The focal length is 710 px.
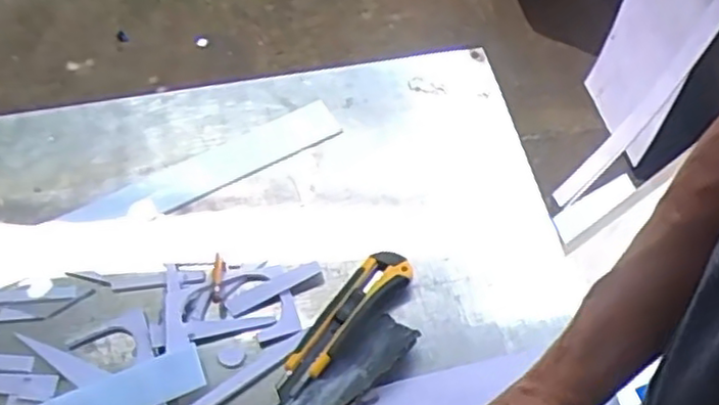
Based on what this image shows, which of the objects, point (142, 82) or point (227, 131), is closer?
point (227, 131)

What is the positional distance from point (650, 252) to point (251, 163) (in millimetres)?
422

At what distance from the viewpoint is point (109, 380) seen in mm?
579

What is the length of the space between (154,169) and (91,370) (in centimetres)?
22.1

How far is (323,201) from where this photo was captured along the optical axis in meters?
0.69

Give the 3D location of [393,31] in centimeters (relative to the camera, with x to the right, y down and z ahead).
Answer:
(9.9, -49.4, 204.2)

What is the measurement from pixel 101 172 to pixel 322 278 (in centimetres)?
27.3

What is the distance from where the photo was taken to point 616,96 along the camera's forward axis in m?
1.72

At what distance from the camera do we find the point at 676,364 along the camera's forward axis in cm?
32.5

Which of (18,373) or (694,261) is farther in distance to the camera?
(18,373)

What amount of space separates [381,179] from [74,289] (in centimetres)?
30.7

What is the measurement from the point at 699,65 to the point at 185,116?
1.07 m

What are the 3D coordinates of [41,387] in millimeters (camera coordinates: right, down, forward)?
(-264, 153, 586)

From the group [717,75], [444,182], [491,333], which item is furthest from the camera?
[717,75]

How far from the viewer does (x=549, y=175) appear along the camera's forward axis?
5.497 feet

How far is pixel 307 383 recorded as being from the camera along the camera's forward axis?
562 millimetres

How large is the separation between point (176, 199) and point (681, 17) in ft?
4.39

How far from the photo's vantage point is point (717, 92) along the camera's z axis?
1.47m

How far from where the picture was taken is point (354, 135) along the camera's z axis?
29.11 inches

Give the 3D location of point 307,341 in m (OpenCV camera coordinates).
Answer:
(-0.042, 0.114, 0.581)

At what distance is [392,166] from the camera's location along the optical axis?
2.364 ft

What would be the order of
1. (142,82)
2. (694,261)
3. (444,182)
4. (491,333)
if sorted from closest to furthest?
(694,261) → (491,333) → (444,182) → (142,82)

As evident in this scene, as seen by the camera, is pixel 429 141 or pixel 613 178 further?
pixel 613 178
